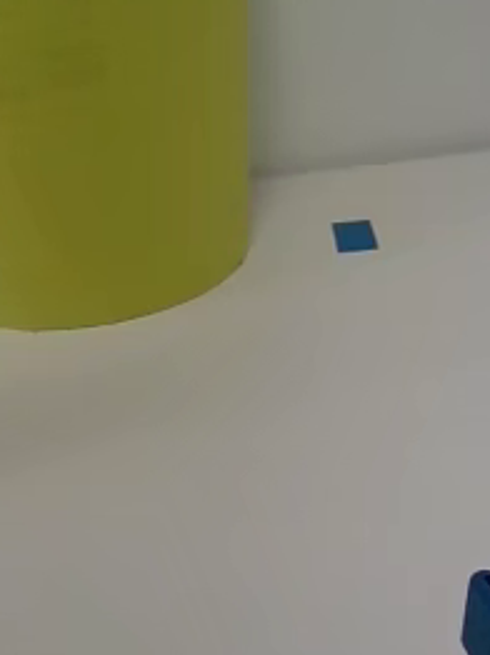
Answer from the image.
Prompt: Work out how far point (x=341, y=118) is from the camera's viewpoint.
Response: Its depth is about 57.4 cm.

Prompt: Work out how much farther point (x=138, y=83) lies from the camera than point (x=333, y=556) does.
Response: Just about 9.7 cm.

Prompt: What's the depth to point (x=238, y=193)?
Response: The camera is 46.2 cm from point (x=238, y=193).

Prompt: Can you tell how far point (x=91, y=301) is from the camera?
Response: 42.6 cm from the camera.

